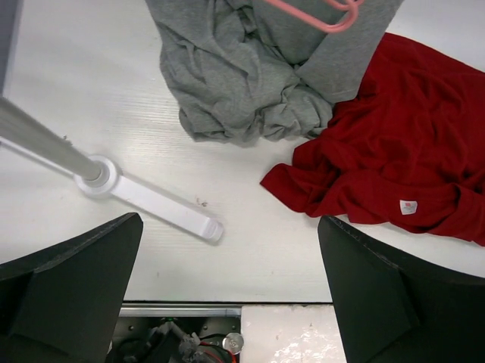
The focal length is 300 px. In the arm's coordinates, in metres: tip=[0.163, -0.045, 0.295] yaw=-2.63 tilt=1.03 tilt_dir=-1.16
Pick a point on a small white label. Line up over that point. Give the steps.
Small white label: pixel (408, 207)
Going straight down, the gripper lands at: (204, 225)
Offset right in the image ≈ 0.305 m
Offset up in the image ≈ 0.027 m
Image right, in the arm's axes = (cos(yaw), sin(yaw)) = (cos(-2.63), sin(-2.63)) = (-0.872, -0.490)
Image up, in the arm's axes = (-sin(yaw), cos(yaw)) = (0.490, -0.872)
Move = offset right × image right + offset up × image up = 0.305 × (-0.872, -0.490) + 0.027 × (0.490, -0.872) = (-0.253, -0.173) m
Target = tip + move = (0.163, -0.045) + (-0.253, -0.173) = (-0.090, -0.218) m
Distance to move = √((-0.253)² + (-0.173)²) = 0.306 m
Lined up already (within 0.02 m)? 0.306 ≥ 0.02, so no
